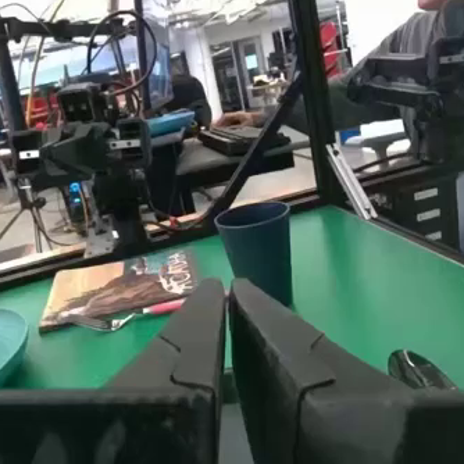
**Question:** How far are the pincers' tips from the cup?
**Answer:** 36.3cm

